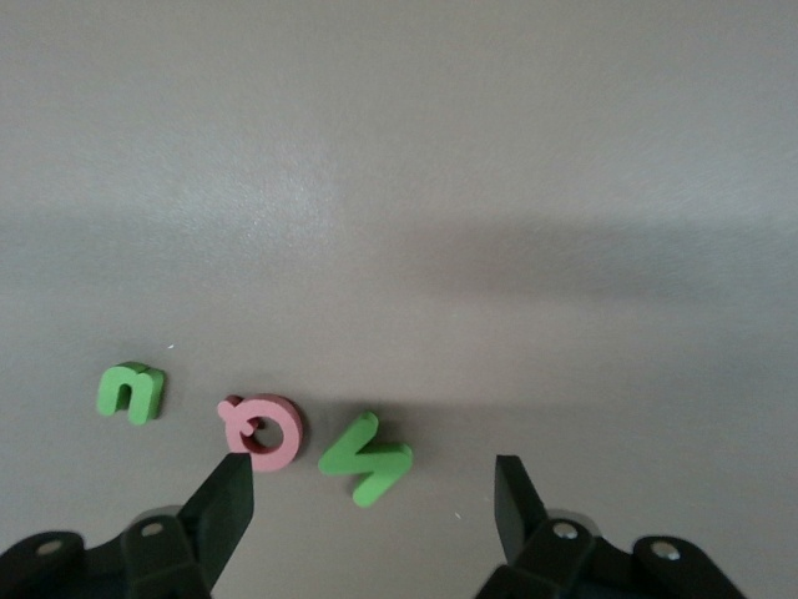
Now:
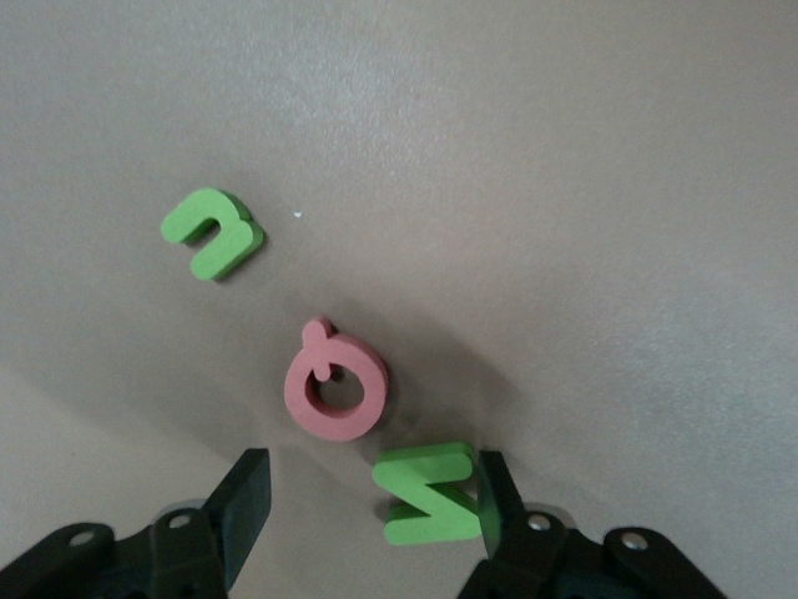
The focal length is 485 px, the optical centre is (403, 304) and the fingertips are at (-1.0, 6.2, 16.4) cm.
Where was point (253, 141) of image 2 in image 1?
[118, 323]
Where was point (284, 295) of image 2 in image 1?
[199, 398]
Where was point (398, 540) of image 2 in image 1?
[367, 502]
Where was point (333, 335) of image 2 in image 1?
[239, 402]
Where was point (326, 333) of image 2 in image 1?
[232, 404]
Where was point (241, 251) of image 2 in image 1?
[151, 392]
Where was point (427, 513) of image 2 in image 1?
[370, 472]
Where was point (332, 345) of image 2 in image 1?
[240, 408]
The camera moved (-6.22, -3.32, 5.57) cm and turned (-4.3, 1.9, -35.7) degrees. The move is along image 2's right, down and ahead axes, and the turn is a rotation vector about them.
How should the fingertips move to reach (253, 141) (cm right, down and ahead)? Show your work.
Match in image 1: (118, 323)
Lens distortion: small
With the camera's turn undone = (118, 323) rotated by (4.3, -1.9, 35.7) degrees = (148, 108)
Parallax in x = 148 − 253 = -105 px
Pixels from centre = 148 − 403 = -255 px
Depth = (focal length × move right − pixels from centre × move ahead) / parallax = (485 × (-6.22) − (-255) × 5.57) / (-105) = (-3016.7 − (-1420.35)) / (-105) = -1596.35 / (-105) = 15.2 cm
Right of the camera = (x − centre x) × depth / focal length = (253 − 403) × 15.2 / 485 = -4.7 cm
Down from the camera = (y − centre y) × depth / focal length = (141 − 304) × 15.2 / 485 = -5.1 cm
Offset = (right, down, depth) − fingertips = (-4.7, -5.1, 15.2) − (-1.0, 6.2, 16.4) = (-3.7, -11.3, -1.2) cm
Between the fingers? no
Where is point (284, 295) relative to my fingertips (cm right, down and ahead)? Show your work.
Match in image 1: (199, 398)
Lens distortion: small
With the camera's turn undone = (199, 398) rotated by (4.3, -1.9, 35.7) degrees = (175, 221)
Parallax in x = 175 − 284 = -109 px
Pixels from centre = 175 − 403 = -228 px
Depth = (focal length × move right − pixels from centre × move ahead) / parallax = (485 × (-6.22) − (-228) × 5.57) / (-109) = (-3016.7 − (-1269.96)) / (-109) = -1746.74 / (-109) = 16.0 cm
Right of the camera = (x − centre x) × depth / focal length = (284 − 403) × 16.0 / 485 = -3.9 cm
Down from the camera = (y − centre y) × depth / focal length = (295 − 304) × 16.0 / 485 = -0.3 cm
Offset = (right, down, depth) − fingertips = (-3.9, -0.3, 16.0) − (-1.0, 6.2, 16.4) = (-2.9, -6.5, -0.4) cm
Between the fingers? no
